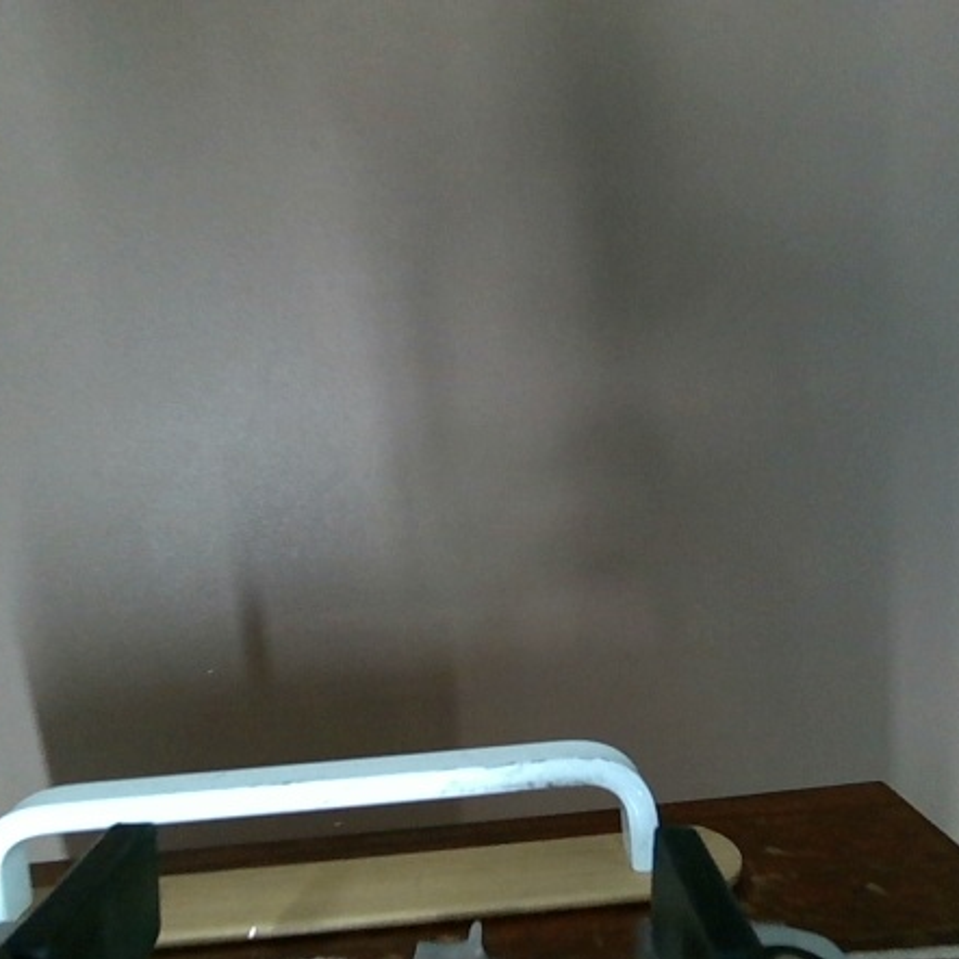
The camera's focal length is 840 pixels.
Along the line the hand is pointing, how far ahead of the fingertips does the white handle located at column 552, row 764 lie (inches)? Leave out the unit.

1.6

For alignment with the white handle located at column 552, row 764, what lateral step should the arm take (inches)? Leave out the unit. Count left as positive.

-1.3

